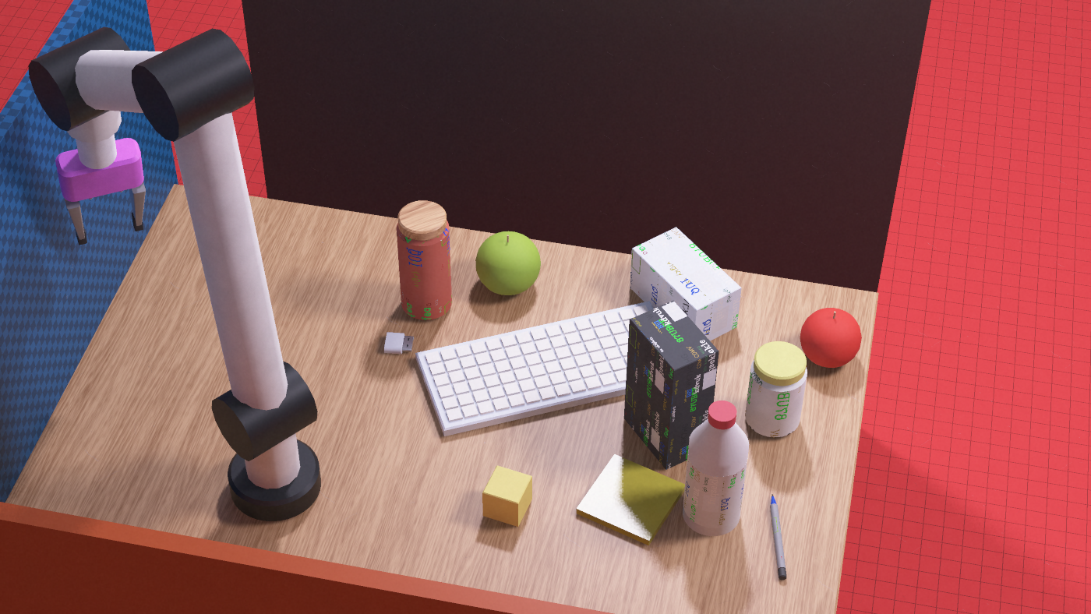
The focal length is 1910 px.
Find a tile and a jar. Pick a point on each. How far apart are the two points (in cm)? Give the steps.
Tile: pixel (631, 499), depth ≈ 215.4 cm
Jar: pixel (776, 389), depth ≈ 216.9 cm
Gap across the image ≈ 20.7 cm
Depth gap = 216.9 - 215.4 = 1.5 cm
Straight-line distance = √(gap across the image² + depth gap²) = √(20.7² + 1.5²) = 20.8 cm
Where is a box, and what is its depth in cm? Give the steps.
Location: (668, 381)
Opposite edges: (666, 469), (675, 303)
Size in the image = √((675 - 666)² + (469 - 303)²) = 166 px
Real size ≈ 19.6 cm
Depth = focal length × real size / size in the image = 1910 × 19.6 / 166 = 225.5 cm
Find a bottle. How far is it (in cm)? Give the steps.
Location: (715, 472)
Opposite edges: (686, 465), (745, 471)
Size in the image = √((745 - 686)² + (471 - 465)²) = 59 px
Real size ≈ 6.4 cm
Depth = focal length × real size / size in the image = 1910 × 6.4 / 59 = 207.2 cm
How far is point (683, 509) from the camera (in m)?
2.141
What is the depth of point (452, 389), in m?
2.264
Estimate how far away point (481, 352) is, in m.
2.305
